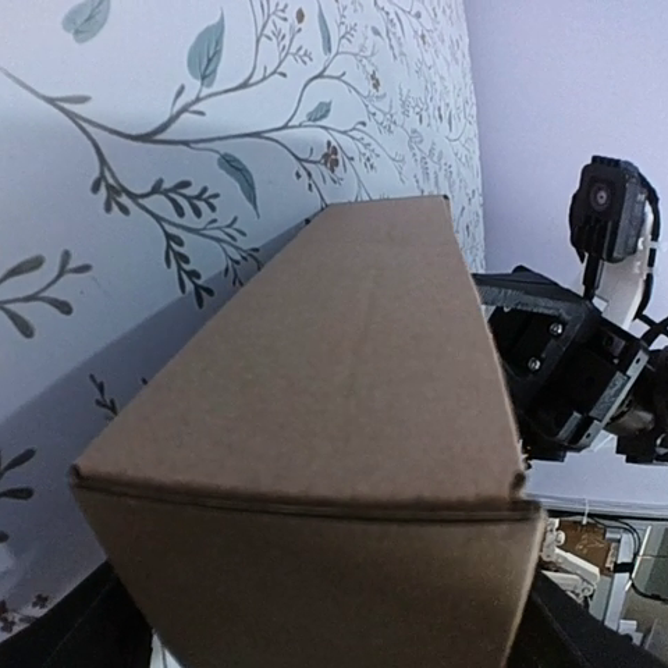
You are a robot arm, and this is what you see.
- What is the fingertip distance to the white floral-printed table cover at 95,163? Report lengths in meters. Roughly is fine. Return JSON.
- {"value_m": 0.10}
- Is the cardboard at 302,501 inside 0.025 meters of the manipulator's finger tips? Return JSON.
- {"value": false}
